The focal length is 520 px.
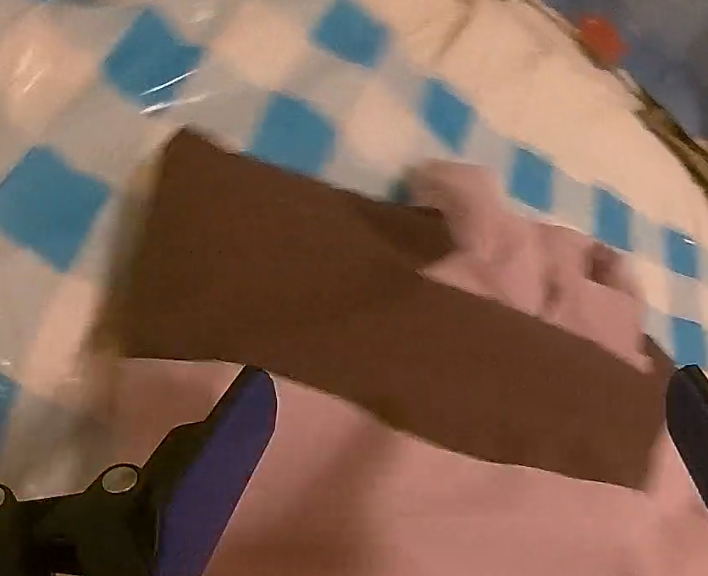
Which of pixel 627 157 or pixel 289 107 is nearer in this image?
pixel 289 107

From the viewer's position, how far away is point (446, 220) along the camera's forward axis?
0.308m

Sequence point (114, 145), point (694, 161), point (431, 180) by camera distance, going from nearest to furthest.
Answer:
point (114, 145), point (431, 180), point (694, 161)

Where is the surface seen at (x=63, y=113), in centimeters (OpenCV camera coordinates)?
(-16.5, -8.8, 24.6)

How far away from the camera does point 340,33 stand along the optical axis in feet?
1.191

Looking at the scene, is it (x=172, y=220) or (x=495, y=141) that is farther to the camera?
(x=495, y=141)

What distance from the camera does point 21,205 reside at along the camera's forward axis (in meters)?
0.220

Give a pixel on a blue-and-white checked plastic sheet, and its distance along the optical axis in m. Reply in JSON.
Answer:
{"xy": [48, 202], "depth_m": 0.230}

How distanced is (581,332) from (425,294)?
13.8cm

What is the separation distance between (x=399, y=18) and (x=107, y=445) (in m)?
0.406

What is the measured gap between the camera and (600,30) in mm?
677

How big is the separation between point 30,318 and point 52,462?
63 mm

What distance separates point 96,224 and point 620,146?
1.810 ft

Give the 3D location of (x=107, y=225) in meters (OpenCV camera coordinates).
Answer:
(-0.126, -0.027, 0.243)

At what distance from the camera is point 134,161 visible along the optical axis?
0.867ft

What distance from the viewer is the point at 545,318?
32.1cm

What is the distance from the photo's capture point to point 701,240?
555 millimetres

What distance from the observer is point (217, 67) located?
30.7 cm
